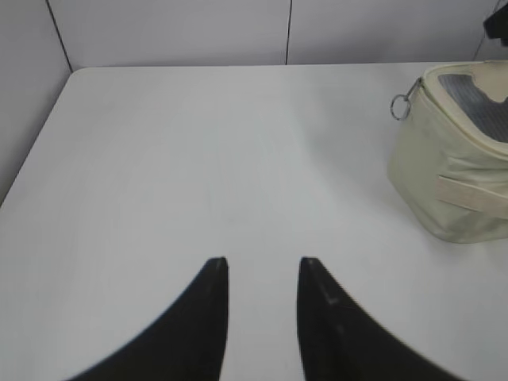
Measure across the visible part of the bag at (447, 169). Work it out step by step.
Real span ≈ 19.6 cm
Edges: (447, 63), (447, 241)
Apparent span = 241 - 63 = 178 px
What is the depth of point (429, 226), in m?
0.45
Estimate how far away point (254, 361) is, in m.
0.35
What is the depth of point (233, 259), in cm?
42.1
